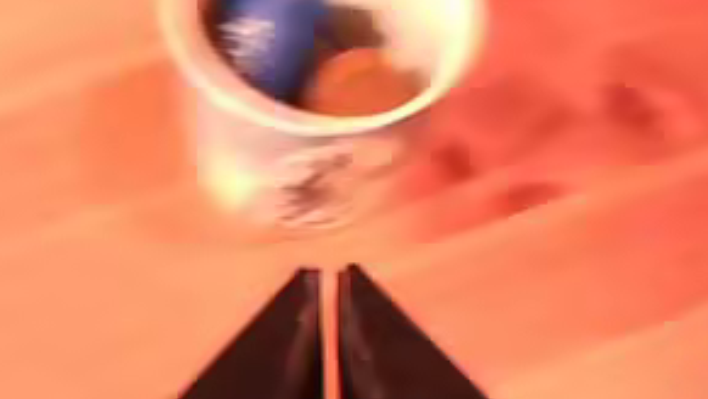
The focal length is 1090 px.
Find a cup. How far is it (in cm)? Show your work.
Location: (278, 164)
Edges: (171, 54), (475, 54)
Size in pixels = 475 - 171 = 304 px
Real size: about 8.0 cm
Depth = focal length * real size / size in pixels = 1090 * 8.0 / 304 = 28.7 cm
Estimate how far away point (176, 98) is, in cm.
36.8
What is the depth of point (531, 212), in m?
0.36
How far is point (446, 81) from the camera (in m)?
0.28
